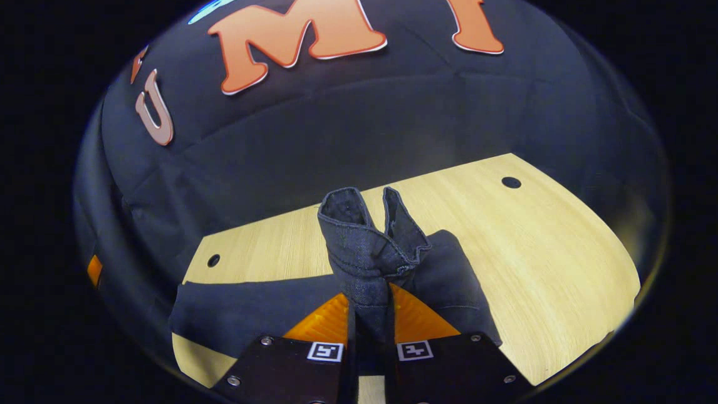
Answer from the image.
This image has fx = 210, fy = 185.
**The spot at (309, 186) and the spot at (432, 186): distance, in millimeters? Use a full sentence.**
Measured point to point, the spot at (309, 186) and the spot at (432, 186) are 312mm apart.

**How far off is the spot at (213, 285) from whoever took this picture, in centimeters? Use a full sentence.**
From where the picture was taken, the spot at (213, 285) is about 36.1cm away.

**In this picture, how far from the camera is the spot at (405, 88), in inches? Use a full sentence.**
In this image, the depth of the spot at (405, 88) is roughly 13.9in.

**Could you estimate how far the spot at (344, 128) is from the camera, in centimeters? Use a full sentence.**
Seen from the camera, the spot at (344, 128) lies at a depth of 41.2cm.

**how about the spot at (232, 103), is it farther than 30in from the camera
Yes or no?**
No.

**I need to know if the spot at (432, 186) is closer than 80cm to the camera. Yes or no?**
Yes.

